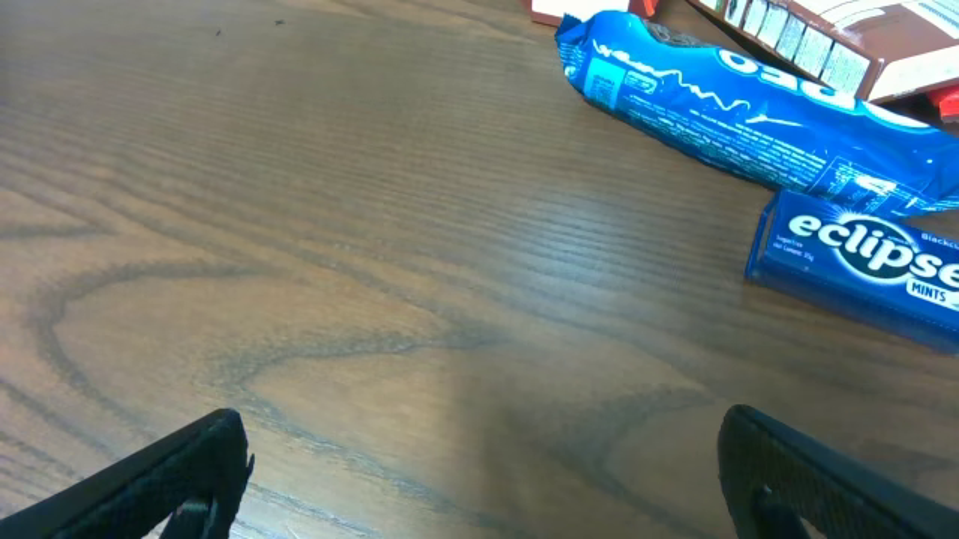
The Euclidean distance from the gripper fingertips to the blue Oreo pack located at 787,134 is 18.5 centimeters.
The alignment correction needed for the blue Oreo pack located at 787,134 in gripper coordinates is 12.6 centimeters right and 3.9 centimeters up.
